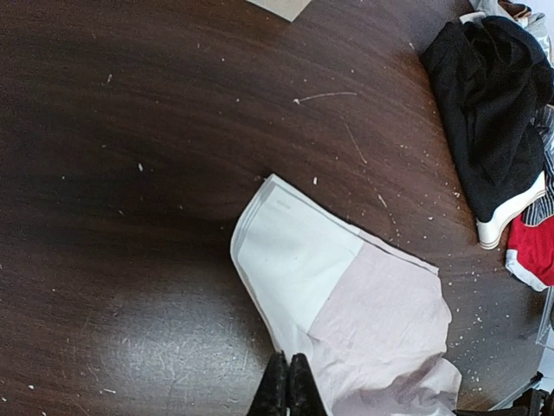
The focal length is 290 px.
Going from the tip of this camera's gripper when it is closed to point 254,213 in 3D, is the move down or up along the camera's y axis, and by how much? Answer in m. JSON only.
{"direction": "up", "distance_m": 0.054}

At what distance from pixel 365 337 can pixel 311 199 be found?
11.5 centimetres

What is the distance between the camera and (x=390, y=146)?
0.216 metres

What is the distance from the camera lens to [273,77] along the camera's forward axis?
176mm

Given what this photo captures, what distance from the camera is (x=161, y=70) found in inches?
5.80

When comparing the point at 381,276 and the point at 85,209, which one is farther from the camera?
the point at 381,276

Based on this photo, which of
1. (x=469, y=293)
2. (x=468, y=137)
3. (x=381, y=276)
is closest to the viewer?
(x=381, y=276)

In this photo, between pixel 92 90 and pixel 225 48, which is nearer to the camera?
pixel 92 90

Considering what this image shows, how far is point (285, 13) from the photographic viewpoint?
0.561 ft

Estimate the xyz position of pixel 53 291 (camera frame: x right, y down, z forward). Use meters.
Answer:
(-0.131, 0.043, 0.125)

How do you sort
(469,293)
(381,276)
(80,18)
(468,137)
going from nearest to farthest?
1. (80,18)
2. (381,276)
3. (468,137)
4. (469,293)

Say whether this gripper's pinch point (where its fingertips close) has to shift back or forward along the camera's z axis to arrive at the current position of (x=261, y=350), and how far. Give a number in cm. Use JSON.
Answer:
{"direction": "forward", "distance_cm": 8.3}

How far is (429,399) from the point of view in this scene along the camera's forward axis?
231 millimetres

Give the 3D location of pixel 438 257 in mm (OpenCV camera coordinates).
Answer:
(143, 39, 244)

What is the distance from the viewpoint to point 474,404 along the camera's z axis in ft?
1.025

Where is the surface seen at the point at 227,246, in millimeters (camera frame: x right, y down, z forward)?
(-34, 18, 167)

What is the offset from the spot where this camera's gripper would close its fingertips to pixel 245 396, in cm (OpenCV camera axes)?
(-2.8, 7.1, 7.9)

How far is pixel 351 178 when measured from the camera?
20.1 centimetres

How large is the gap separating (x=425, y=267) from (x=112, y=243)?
0.242m

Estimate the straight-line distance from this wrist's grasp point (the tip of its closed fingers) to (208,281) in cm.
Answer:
8.4

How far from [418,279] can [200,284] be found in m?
0.180

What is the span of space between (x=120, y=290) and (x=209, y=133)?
4.08 inches

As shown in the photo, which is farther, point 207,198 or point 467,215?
point 467,215

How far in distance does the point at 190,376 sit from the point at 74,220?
0.116 meters

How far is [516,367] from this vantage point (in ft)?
1.236

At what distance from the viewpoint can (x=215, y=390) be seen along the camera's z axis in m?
0.164

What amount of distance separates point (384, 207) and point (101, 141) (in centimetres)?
19.7
